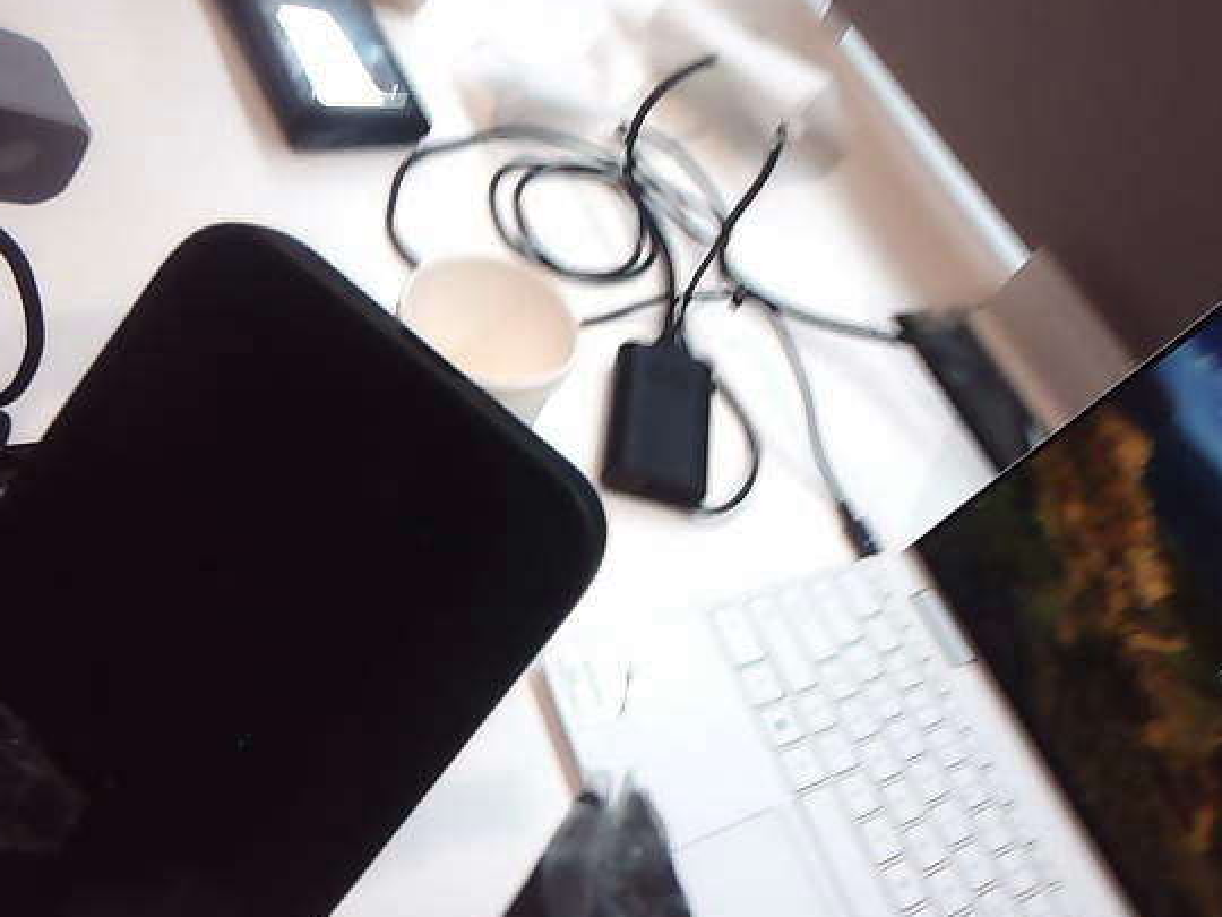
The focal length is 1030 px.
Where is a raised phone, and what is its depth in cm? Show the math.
Position in the image: (256, 592)
Edge pixels: (8, 490), (412, 807)
Apparent span = sqrt((412 - 8)^2 + (807 - 490)^2) = 514 px
Actual span ≈ 8.2 cm
Distance = focal length * actual span / apparent span = 1030 * 8.2 / 514 = 16.4 cm
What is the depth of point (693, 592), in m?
0.486
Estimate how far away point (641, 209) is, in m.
0.644
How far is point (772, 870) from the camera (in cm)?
40.8
